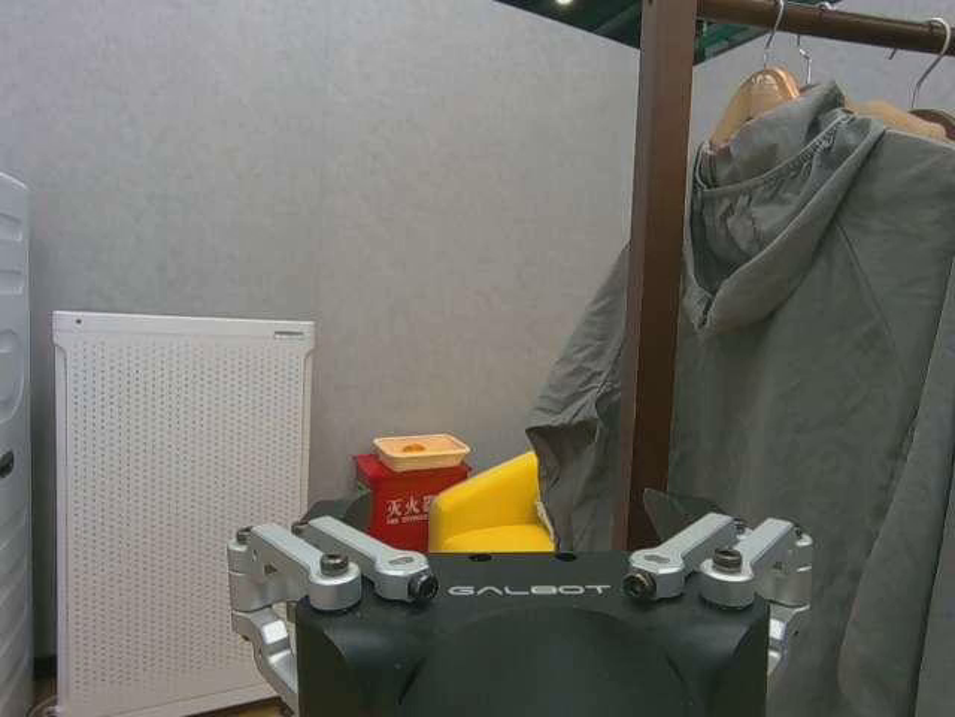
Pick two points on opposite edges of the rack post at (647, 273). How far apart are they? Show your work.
Physical size ≈ 4.4 cm
Opposite edges: (630, 272), (679, 275)
Size in pixels = √((679 - 630)² + (275 - 272)²) = 49 px
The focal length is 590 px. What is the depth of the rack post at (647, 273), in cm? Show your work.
Depth = focal length · physical size / size in pixels = 590 · 4.4 / 49 = 53.0 cm
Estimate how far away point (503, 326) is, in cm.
220.8
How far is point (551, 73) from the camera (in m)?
2.179
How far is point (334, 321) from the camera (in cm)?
192.5
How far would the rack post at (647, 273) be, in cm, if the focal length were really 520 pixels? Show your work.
Depth = focal length · physical size / size in pixels = 520 · 4.4 / 49 = 46.7 cm
